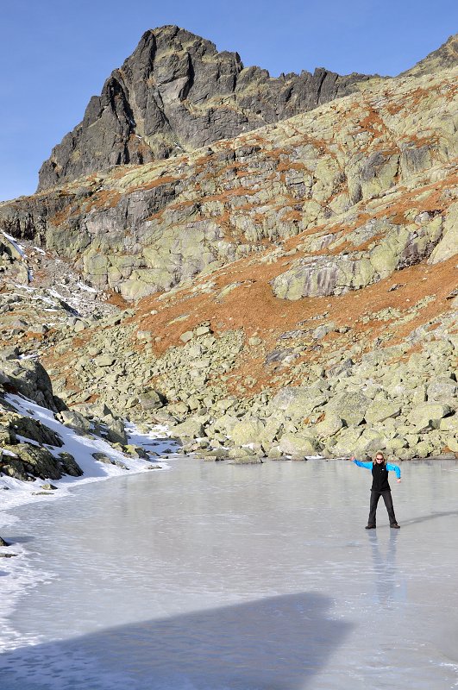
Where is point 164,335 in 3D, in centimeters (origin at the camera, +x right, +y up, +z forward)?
(-754, 116, 6341)

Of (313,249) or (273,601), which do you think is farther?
(313,249)

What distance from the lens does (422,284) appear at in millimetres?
54000

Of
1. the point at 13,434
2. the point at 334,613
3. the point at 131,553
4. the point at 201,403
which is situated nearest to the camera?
the point at 334,613

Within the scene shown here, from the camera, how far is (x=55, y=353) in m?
68.2

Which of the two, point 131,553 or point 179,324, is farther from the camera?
point 179,324

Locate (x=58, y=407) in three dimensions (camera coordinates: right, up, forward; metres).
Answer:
(-11.91, -4.36, 37.94)

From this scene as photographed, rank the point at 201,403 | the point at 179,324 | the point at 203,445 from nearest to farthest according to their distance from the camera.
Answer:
the point at 203,445, the point at 201,403, the point at 179,324

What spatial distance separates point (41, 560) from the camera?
10633mm

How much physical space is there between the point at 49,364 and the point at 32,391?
33.0m

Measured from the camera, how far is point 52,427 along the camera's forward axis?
92.9 feet

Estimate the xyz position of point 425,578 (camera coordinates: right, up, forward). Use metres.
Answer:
(3.24, -3.85, 8.98)

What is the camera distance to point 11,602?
8.04m

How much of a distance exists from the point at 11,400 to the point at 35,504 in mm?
12009

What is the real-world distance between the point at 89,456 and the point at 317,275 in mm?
41212

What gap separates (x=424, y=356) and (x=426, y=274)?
2146 cm

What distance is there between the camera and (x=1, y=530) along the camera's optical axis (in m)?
13.5

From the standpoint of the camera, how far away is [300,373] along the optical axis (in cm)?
4881

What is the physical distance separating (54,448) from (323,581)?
19394 mm

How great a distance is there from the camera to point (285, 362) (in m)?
51.9

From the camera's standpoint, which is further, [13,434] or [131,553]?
[13,434]

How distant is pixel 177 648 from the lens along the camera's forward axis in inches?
252

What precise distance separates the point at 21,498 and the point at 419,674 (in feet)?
51.7
